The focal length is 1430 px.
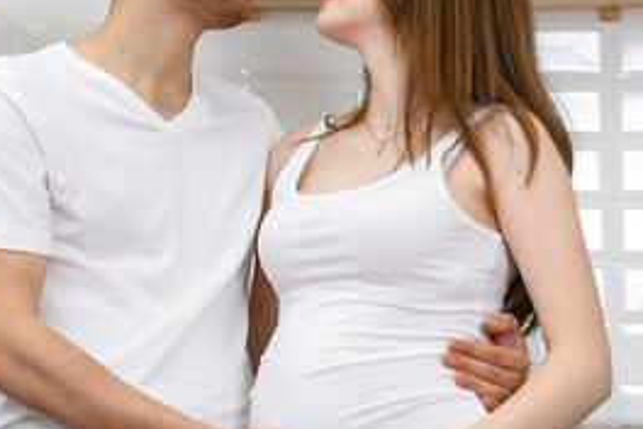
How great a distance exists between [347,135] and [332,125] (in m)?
0.06

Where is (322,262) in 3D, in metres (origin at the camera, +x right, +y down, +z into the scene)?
(0.00, 0.05, 1.61)

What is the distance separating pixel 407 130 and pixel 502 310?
0.25m

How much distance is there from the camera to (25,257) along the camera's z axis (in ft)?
5.56

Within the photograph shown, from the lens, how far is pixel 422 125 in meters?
1.66

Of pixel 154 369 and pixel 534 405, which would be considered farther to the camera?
pixel 154 369

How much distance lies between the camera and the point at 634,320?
9.03 feet

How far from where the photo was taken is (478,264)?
1591 millimetres

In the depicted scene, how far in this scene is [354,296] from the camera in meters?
1.59

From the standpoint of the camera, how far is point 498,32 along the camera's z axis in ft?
5.67

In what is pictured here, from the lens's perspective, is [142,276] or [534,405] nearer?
[534,405]

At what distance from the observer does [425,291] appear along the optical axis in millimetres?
1582

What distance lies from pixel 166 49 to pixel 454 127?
1.52ft

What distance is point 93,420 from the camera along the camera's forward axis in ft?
5.31

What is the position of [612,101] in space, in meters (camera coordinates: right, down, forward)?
(0.55, -0.22, 2.80)

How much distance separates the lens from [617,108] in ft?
9.19

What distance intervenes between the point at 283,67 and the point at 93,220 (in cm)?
105

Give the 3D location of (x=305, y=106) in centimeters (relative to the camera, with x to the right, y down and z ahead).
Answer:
(-3, -21, 273)

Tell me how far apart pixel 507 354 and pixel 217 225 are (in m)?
0.43

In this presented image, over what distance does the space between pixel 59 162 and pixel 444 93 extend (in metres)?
0.48
